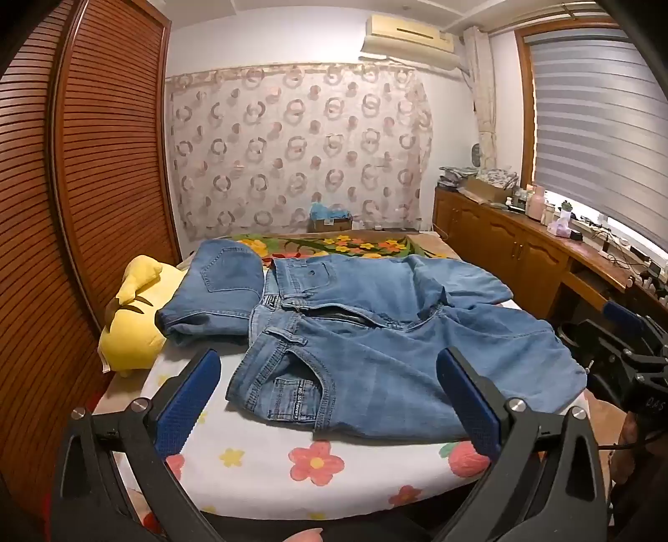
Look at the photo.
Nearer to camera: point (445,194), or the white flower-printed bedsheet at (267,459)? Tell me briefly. Closer: the white flower-printed bedsheet at (267,459)
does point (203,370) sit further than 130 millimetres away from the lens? No.
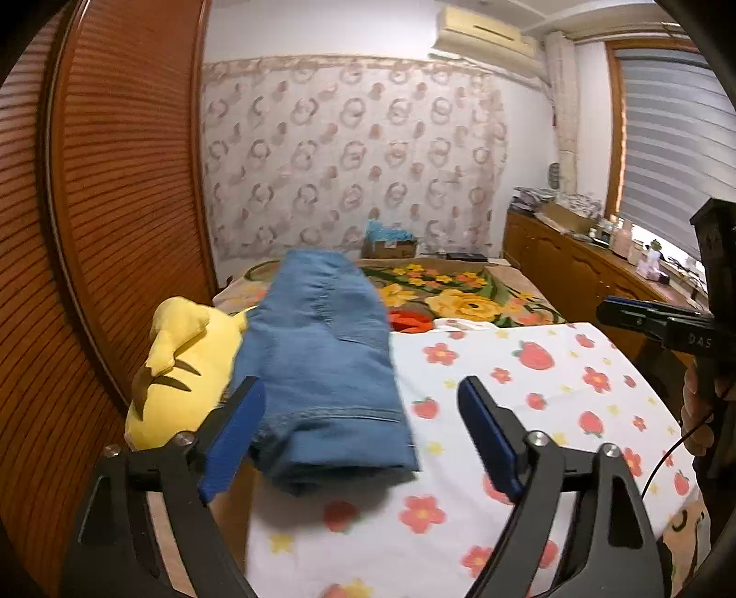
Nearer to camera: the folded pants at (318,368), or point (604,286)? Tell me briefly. Closer: the folded pants at (318,368)
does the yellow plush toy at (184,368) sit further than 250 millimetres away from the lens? Yes.
